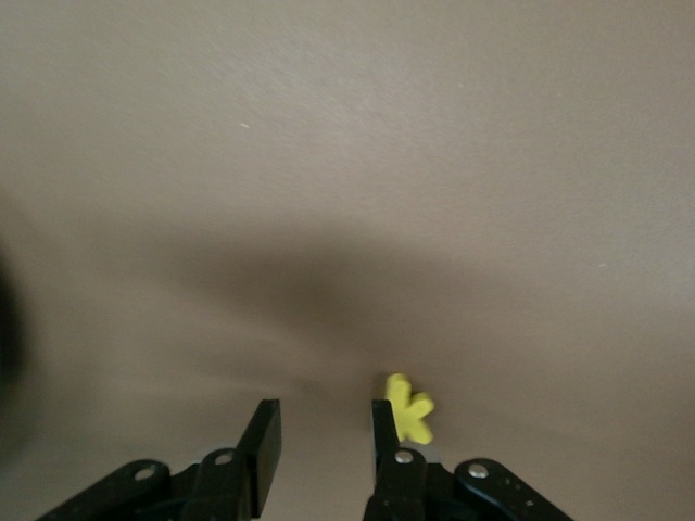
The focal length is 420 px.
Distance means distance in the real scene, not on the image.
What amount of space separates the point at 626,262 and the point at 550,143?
6.8cm

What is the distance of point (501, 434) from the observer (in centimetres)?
21.2

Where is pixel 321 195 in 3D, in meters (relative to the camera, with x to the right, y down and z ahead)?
(-0.013, -0.030, 0.184)

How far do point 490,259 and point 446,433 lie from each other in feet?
0.295

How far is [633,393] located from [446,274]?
0.118 metres

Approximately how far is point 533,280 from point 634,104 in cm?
8.8

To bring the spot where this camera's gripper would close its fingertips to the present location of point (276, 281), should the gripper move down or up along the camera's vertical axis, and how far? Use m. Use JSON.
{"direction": "up", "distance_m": 0.055}

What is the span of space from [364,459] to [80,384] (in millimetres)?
140

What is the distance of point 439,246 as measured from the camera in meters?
0.191

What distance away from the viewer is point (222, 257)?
0.612 feet

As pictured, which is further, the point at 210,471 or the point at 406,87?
the point at 406,87

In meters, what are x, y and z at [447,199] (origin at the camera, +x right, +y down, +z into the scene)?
(0.043, -0.029, 0.187)

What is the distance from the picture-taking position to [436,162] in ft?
0.602

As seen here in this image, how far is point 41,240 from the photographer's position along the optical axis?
18.0 cm

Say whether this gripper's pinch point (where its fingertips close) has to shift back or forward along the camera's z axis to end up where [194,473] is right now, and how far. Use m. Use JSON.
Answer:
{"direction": "back", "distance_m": 0.044}

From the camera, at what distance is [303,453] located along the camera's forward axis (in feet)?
0.682

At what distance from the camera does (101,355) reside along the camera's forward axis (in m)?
0.192

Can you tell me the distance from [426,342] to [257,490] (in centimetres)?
10.2

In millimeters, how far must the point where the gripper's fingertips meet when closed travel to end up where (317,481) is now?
67

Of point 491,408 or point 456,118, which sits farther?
point 491,408

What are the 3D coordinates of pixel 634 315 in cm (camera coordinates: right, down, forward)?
(13.8, 2.4, 20.3)

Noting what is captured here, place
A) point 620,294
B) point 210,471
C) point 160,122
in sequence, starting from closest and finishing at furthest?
point 210,471 → point 160,122 → point 620,294

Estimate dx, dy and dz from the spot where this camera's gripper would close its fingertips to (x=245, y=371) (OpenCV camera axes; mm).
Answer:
(-39, -12, 33)

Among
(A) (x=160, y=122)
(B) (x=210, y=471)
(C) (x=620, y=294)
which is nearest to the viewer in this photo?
(B) (x=210, y=471)

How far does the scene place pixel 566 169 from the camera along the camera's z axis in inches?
7.36

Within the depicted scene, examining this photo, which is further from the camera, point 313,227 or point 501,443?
point 501,443

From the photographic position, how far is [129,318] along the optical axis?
18.9cm
